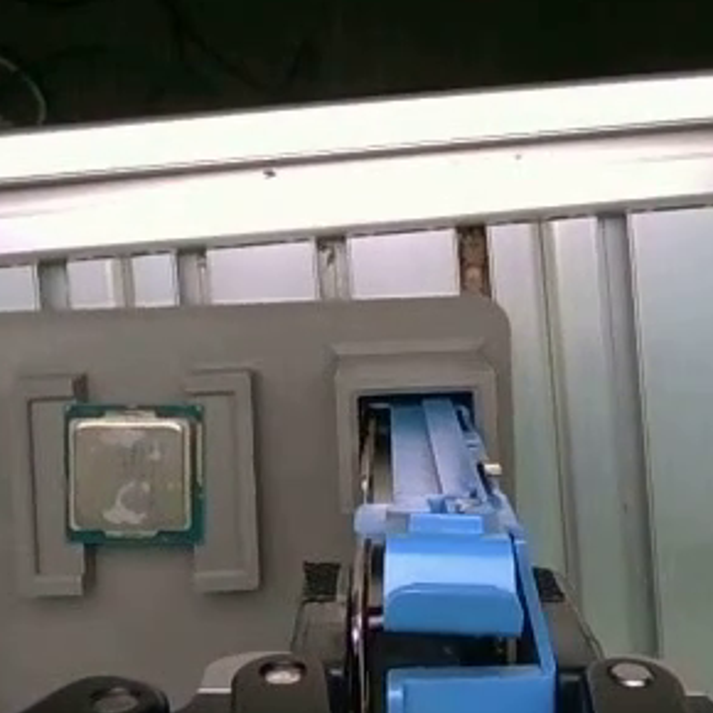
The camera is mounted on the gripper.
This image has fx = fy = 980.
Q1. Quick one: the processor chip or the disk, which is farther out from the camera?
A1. processor chip

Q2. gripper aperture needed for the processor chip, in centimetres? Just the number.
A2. 3.7

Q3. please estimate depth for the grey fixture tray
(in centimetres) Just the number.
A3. 27.2

